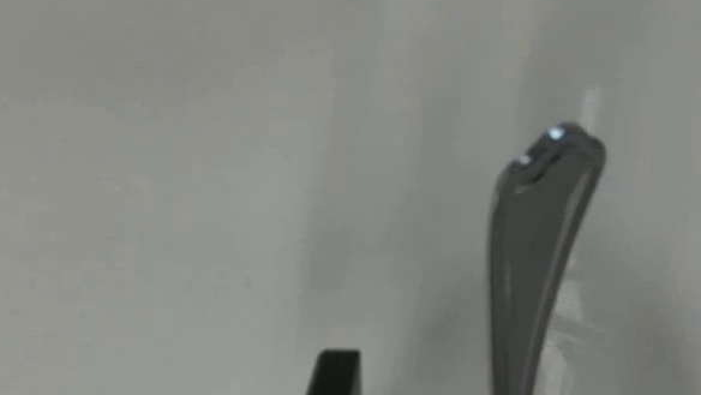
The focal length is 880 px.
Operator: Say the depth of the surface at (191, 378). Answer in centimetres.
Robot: 21.5
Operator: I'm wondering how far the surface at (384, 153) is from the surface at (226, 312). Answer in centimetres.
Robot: 5.9
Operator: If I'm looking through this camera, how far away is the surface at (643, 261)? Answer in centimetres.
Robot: 28.5
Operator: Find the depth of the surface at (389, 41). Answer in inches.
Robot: 9.2
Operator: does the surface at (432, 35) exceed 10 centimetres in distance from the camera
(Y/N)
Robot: Y.
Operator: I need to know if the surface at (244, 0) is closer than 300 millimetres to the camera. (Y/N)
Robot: Y.
